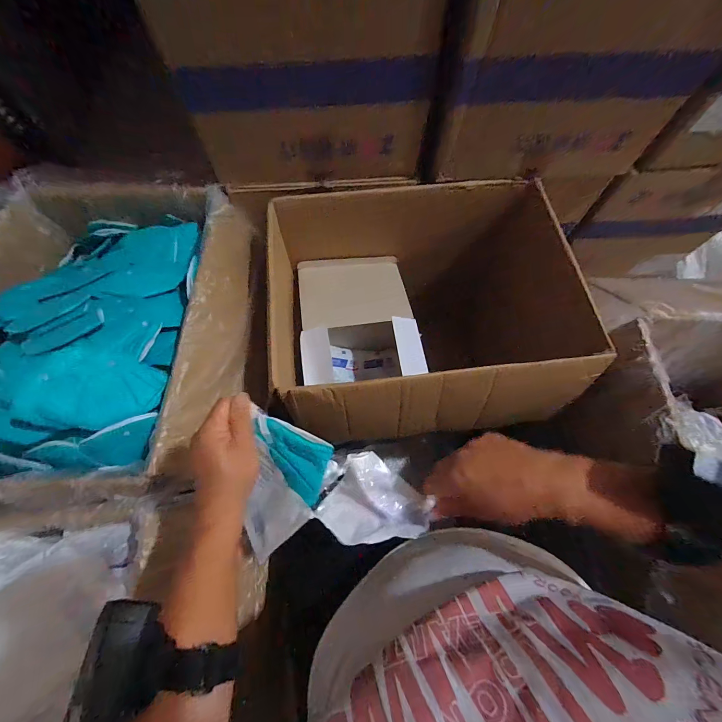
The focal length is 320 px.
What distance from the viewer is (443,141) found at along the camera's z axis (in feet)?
1.99

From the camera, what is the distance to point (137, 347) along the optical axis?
502 millimetres

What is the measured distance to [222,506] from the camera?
0.28 metres

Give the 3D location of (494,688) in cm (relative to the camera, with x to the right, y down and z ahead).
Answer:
(7.9, 19.3, 18.8)

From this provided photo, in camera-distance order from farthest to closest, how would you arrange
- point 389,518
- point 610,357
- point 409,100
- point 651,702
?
1. point 409,100
2. point 610,357
3. point 389,518
4. point 651,702

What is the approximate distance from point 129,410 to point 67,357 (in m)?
0.11

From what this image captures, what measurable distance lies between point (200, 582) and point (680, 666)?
0.30 meters

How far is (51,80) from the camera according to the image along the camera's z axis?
0.67m

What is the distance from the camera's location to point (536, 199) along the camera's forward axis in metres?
0.64

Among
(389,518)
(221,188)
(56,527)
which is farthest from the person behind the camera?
(221,188)

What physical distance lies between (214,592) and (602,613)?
0.922ft

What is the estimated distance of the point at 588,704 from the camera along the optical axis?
0.544ft

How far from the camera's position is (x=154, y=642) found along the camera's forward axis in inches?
8.65

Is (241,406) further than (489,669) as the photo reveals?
Yes

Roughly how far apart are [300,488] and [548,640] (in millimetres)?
217

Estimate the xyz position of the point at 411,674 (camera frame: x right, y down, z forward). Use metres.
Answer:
(0.033, 0.204, 0.207)

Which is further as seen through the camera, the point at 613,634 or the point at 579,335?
the point at 579,335

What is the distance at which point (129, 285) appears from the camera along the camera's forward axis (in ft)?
1.99

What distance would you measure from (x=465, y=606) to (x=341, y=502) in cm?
13.7

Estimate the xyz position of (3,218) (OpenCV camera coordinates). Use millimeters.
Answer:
(-714, -284, 637)

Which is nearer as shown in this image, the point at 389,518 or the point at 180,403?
the point at 389,518

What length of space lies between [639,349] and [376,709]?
59.7 centimetres

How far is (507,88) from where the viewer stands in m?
0.52
